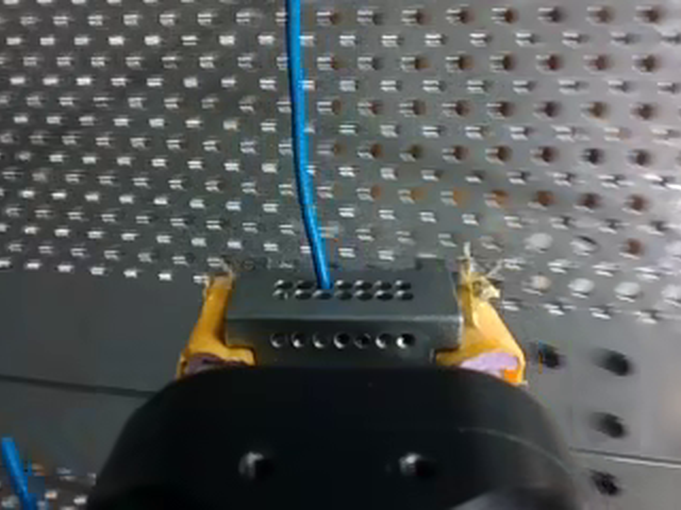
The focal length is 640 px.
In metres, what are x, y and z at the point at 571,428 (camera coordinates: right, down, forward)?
(0.111, 0.084, 0.307)

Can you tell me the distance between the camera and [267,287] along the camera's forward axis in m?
0.125

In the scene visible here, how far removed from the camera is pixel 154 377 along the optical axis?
0.353 m

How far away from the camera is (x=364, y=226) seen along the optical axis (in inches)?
12.38

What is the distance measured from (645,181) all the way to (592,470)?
139mm

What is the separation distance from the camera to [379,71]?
0.986 ft

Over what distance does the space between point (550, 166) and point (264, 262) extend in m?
0.146

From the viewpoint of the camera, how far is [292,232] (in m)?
0.323

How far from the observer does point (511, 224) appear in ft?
0.983

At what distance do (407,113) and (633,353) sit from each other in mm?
153

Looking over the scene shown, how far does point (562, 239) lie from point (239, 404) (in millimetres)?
244

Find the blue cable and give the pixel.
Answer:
(303, 149)

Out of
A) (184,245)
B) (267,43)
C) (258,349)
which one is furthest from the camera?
(184,245)

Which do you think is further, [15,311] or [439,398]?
[15,311]

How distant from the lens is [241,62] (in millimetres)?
314

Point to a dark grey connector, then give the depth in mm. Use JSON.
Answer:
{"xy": [339, 300], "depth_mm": 121}

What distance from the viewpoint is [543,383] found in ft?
1.005

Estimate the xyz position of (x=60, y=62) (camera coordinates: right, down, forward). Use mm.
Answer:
(-146, -101, 336)
